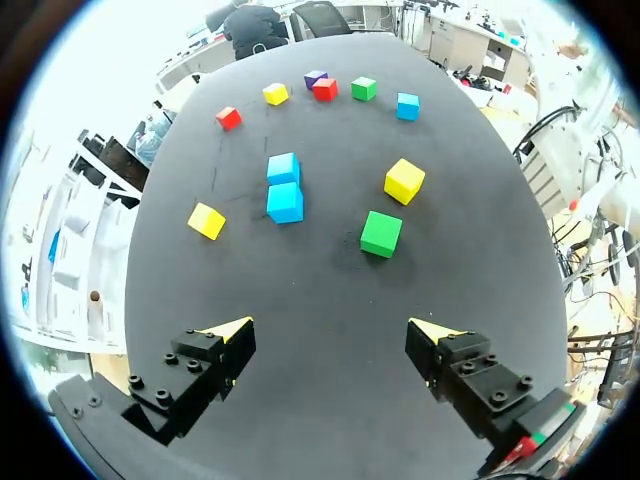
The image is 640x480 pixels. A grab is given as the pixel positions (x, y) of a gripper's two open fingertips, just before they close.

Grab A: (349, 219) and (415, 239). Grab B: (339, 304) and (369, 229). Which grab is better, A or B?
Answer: A

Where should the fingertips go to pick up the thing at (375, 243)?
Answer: [[353, 231], [405, 246]]

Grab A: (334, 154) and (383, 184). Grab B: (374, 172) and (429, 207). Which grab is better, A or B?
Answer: B

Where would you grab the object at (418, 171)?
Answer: [[383, 173], [423, 201]]

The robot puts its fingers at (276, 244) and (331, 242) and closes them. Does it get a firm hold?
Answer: No

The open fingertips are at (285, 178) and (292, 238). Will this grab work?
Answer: No

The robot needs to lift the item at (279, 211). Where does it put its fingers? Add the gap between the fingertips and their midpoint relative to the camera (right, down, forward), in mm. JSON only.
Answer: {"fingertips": [[257, 214], [322, 201]], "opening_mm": 74, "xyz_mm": [-44, -39, 221]}

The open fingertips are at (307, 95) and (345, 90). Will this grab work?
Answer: Yes

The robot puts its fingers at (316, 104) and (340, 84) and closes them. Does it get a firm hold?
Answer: Yes

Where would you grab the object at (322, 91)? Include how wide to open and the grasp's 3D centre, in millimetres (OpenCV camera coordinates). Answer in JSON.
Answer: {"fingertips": [[303, 101], [347, 86]], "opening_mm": 84, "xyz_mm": [-6, -255, 288]}

